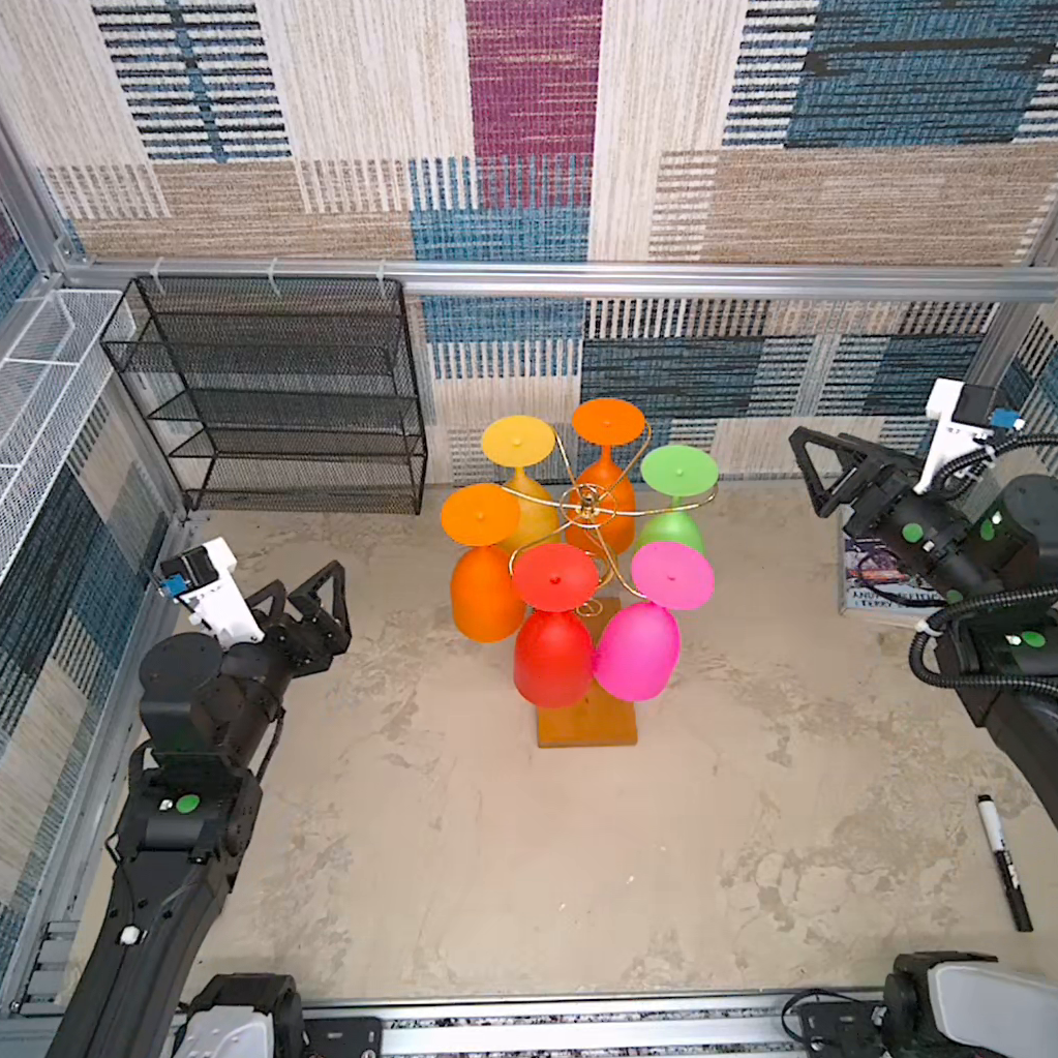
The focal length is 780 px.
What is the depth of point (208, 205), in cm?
90.6
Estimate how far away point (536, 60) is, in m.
0.797
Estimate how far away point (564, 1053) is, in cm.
77.0
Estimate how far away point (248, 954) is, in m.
0.816
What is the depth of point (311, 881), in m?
0.863
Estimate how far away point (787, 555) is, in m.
0.732
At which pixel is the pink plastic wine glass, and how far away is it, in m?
(636, 662), 0.784 m
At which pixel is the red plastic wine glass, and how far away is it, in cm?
(553, 657), 75.8 cm
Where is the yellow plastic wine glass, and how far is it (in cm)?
(519, 442), 80.6 cm
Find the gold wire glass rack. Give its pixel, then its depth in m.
(590, 722), 0.961 m
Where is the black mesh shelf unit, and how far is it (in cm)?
(258, 394), 112.6 cm
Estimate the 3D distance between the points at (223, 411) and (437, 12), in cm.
61.0
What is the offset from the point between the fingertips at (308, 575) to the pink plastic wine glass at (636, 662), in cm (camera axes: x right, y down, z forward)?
31.6, 8.7, 4.1
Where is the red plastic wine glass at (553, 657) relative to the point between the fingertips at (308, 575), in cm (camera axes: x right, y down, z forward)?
23.3, 7.9, 1.5
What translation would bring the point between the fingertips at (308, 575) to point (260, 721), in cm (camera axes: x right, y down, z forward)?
-0.7, 11.5, -11.6
